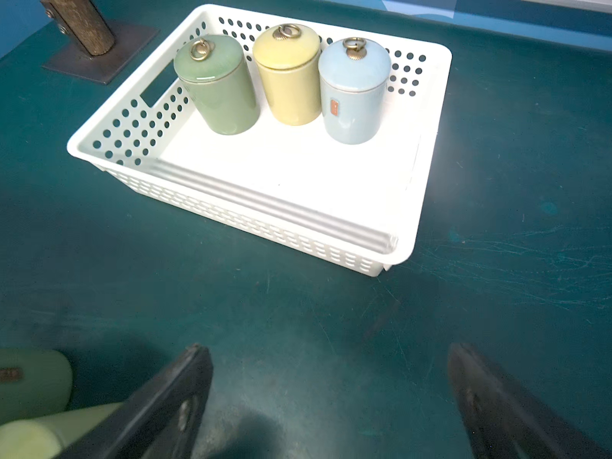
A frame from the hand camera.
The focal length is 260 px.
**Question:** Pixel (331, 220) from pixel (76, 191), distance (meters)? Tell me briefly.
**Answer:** In the real scene, pixel (331, 220) and pixel (76, 191) are separated by 0.329 m, point to point.

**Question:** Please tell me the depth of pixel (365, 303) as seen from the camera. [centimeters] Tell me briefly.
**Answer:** From the viewpoint of this photo, pixel (365, 303) is 26.2 cm away.

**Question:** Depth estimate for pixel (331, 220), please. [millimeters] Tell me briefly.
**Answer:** Pixel (331, 220) has a depth from the camera of 301 mm.

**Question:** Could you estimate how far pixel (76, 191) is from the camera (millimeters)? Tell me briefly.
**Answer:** Pixel (76, 191) lies at roughly 350 mm from the camera.

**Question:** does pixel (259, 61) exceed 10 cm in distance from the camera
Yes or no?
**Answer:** yes

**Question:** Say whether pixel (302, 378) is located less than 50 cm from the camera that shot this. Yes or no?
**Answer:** yes

